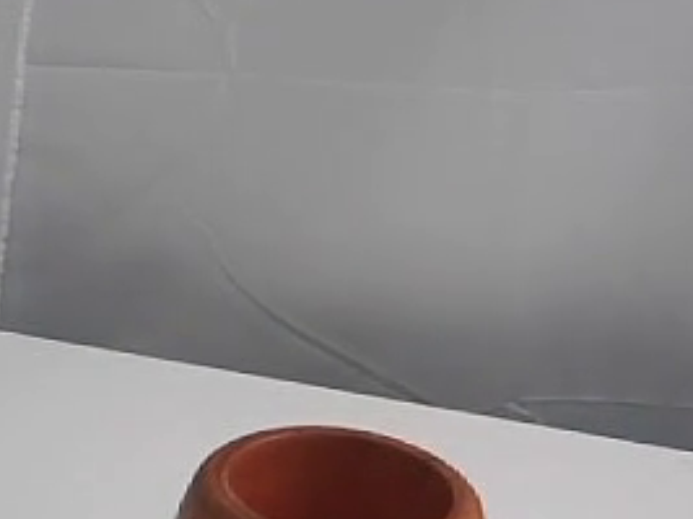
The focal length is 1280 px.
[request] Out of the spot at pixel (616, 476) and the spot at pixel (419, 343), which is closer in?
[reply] spot at pixel (616, 476)
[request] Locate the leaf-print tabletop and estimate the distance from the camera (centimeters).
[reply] No leaf-print tabletop in this image
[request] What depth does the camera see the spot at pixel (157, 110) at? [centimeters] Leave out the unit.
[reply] 80.4
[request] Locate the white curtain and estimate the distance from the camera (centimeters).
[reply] (616, 112), 76.0 centimetres
